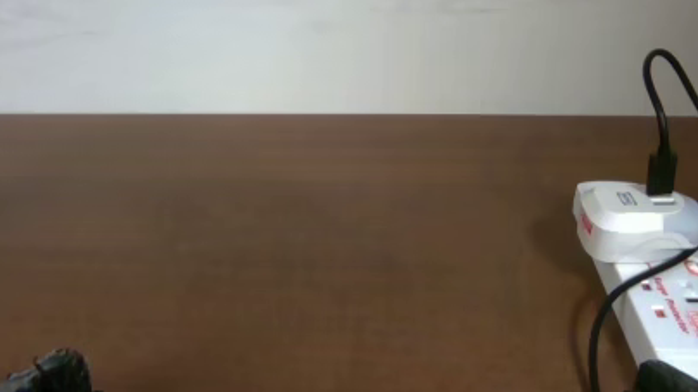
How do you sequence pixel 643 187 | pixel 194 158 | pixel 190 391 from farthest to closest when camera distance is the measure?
pixel 194 158
pixel 643 187
pixel 190 391

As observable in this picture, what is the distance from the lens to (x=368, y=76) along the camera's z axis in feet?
1.980

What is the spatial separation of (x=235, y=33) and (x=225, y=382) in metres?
0.396

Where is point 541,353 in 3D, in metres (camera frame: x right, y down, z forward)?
(0.110, 0.090, 0.320)

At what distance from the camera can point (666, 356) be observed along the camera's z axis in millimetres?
280

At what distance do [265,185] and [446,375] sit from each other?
0.823ft

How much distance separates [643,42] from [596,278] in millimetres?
314

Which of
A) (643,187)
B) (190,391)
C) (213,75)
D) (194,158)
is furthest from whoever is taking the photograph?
(213,75)

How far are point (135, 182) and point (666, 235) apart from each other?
42.4 centimetres

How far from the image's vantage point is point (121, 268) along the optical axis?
0.403 metres

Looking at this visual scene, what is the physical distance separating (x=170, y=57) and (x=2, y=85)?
206 mm

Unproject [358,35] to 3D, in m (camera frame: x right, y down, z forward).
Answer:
(0.010, -0.168, 0.582)

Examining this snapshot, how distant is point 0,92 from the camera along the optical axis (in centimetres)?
65.2

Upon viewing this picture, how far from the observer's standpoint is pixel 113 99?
2.112 ft

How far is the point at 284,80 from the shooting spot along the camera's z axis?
614 mm

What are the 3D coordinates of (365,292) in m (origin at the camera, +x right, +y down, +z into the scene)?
(0.011, 0.063, 0.370)

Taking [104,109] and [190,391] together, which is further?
[104,109]

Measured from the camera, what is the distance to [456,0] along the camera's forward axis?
0.554 metres

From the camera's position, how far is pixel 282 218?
1.473 feet

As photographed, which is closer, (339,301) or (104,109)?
(339,301)

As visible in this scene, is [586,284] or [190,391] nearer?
[190,391]

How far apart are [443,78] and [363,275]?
29.3cm

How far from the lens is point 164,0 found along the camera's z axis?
580mm
